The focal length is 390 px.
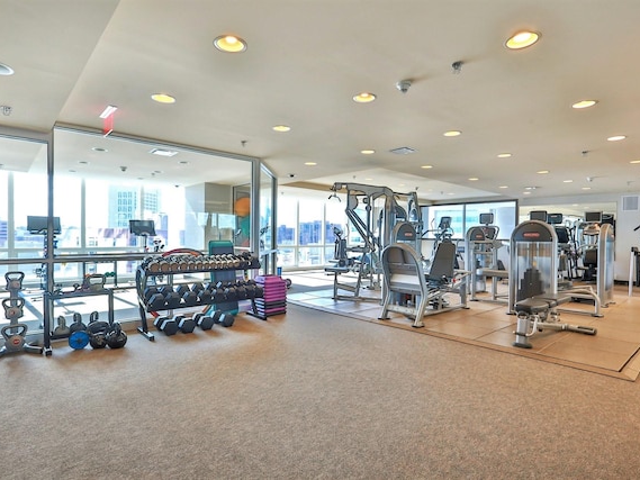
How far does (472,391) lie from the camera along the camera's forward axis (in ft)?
9.76

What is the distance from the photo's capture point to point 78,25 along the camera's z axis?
2021mm

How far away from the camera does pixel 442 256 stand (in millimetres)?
5618

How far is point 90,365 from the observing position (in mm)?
3521

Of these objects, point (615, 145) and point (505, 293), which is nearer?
point (615, 145)

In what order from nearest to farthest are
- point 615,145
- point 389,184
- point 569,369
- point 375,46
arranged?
point 375,46, point 569,369, point 615,145, point 389,184

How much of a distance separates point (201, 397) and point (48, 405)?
3.33 ft

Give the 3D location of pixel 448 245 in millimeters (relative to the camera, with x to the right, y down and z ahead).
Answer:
(1832, 81, 5638)

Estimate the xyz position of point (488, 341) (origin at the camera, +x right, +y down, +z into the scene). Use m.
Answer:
(1.86, 1.11, 4.34)

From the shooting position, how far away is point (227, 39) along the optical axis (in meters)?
2.47

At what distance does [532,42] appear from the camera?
2.46 metres

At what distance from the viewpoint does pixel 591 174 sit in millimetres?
7508

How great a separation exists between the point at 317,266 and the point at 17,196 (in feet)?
32.9

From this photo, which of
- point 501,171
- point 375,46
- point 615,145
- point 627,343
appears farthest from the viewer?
point 501,171

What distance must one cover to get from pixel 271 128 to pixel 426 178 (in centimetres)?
470

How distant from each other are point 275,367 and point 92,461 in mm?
1662

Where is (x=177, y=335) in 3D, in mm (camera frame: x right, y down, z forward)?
(-1671, 1119, 4624)

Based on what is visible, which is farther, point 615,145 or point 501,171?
point 501,171

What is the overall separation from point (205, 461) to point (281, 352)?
1.90 meters

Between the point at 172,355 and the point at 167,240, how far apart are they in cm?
381

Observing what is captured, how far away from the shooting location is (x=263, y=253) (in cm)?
676

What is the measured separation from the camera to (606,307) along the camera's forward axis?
21.3 feet
